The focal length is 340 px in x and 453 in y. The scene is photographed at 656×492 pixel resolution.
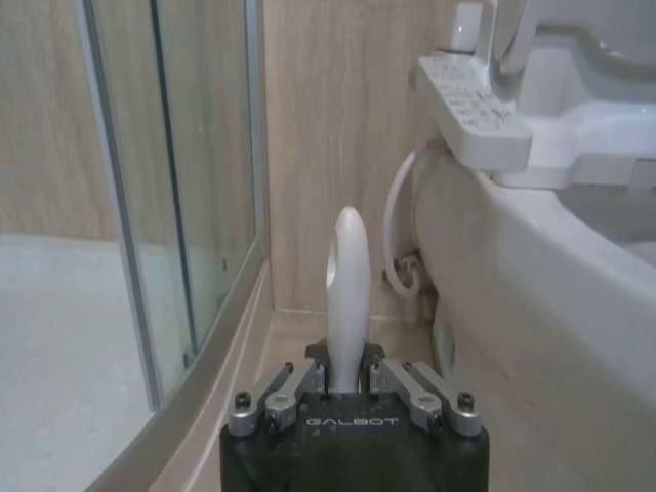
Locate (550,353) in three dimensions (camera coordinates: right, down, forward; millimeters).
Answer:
(221, 79, 335)

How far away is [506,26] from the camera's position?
1.425 feet

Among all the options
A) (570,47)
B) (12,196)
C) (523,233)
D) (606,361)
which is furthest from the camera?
(12,196)

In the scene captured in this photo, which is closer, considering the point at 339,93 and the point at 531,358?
the point at 531,358

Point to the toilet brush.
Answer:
[347,297]

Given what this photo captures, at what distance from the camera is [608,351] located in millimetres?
278

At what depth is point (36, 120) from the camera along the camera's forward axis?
83.5cm

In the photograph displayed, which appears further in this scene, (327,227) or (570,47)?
(327,227)

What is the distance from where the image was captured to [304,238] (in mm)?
871

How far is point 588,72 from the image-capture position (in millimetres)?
435

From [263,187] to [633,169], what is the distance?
0.67 metres

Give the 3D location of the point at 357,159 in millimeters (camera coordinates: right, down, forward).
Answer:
(59, -164, 810)

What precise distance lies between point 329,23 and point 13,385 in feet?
2.65

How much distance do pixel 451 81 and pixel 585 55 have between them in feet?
0.56

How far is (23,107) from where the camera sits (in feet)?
2.72

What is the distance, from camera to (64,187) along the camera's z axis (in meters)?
0.88

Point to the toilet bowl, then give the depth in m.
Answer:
(543, 308), 0.334 m

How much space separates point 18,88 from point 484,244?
42.62 inches

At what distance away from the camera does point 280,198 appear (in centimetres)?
84.7
